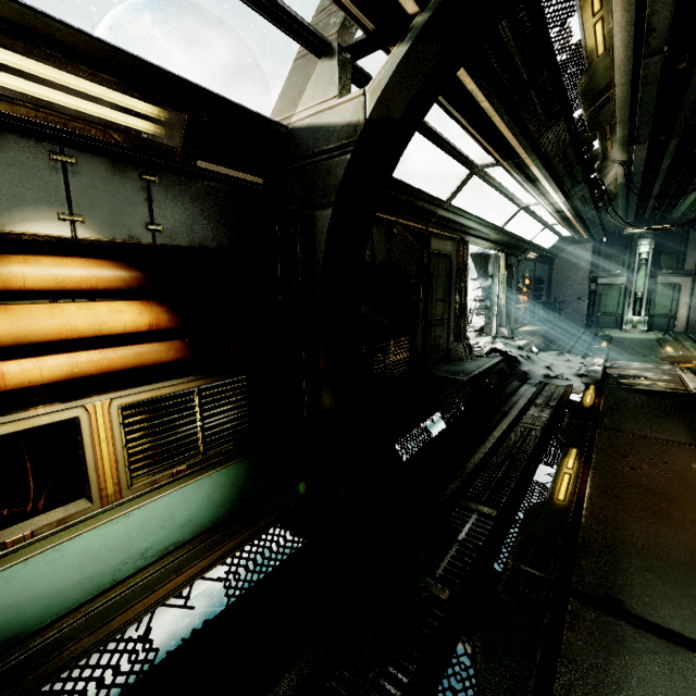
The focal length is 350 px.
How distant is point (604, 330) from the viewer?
1606cm

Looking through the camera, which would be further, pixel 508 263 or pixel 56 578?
pixel 508 263

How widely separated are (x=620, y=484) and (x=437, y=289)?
179 inches

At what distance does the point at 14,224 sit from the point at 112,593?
2.28 metres

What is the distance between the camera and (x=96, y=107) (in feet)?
7.25

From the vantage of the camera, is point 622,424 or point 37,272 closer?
point 37,272

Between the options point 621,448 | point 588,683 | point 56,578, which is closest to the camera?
point 588,683

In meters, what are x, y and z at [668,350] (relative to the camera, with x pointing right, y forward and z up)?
(10.09, 10.96, -0.09)

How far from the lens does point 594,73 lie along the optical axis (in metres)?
4.07

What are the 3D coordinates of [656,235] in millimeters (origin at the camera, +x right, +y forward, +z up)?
(13338, 15055, 4869)

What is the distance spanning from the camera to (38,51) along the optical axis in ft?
6.14

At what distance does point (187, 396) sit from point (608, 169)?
370 inches

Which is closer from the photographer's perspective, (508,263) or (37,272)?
(37,272)

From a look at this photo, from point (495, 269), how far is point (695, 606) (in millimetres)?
9785

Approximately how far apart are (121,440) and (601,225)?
16404mm

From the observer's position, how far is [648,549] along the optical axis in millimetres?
2846

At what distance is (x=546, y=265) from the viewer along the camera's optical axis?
17125 mm

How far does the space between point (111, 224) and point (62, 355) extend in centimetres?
101

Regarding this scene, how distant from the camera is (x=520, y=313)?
1379 centimetres

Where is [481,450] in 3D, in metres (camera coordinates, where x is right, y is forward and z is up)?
(1.76, 4.59, -1.35)

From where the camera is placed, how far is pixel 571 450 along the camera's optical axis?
14.6 feet

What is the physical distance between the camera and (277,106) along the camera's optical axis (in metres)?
3.24

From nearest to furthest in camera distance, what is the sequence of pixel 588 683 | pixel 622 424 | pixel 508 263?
pixel 588 683 → pixel 622 424 → pixel 508 263
